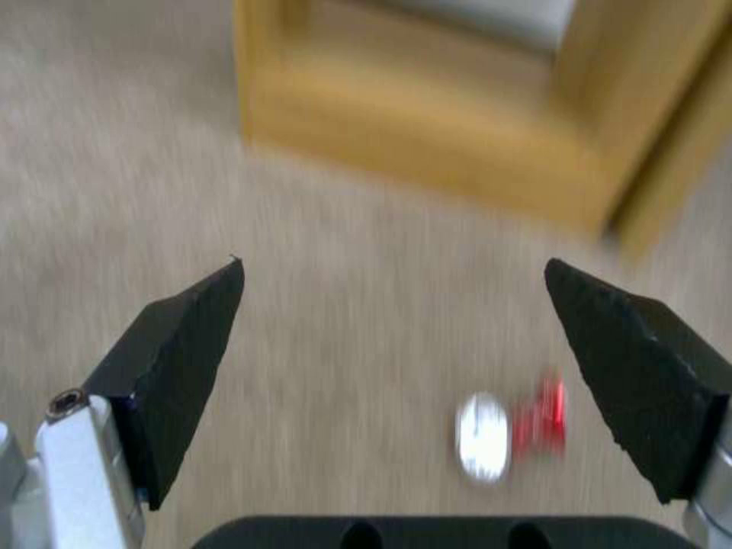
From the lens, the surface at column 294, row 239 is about 49.4 centimetres away.
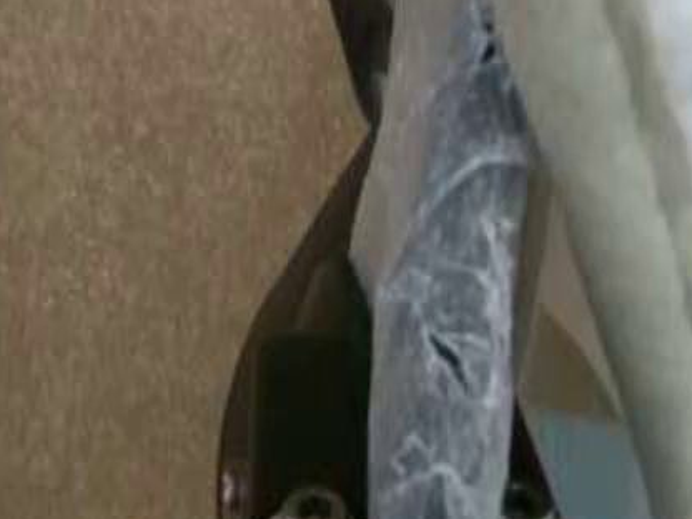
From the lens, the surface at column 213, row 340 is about 41.4 centimetres away.
